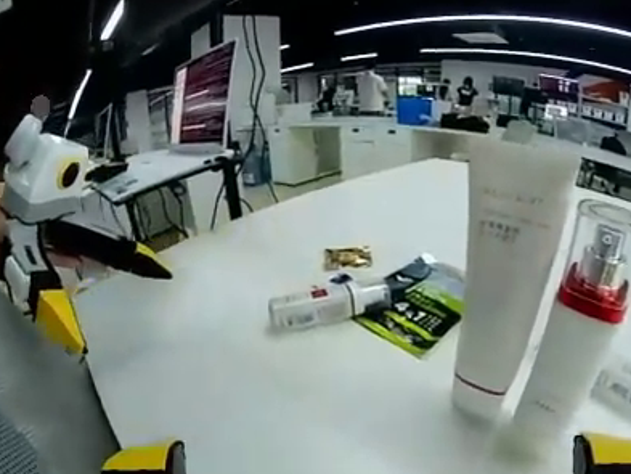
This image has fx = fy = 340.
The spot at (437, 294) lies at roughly 349 millimeters from the camera.
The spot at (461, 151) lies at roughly 2786 millimeters from the camera.
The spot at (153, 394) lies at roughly 265 millimeters from the camera.
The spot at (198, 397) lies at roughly 258 millimeters from the camera.
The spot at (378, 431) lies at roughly 207 millimeters from the camera.
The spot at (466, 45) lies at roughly 5136 millimeters from the camera.
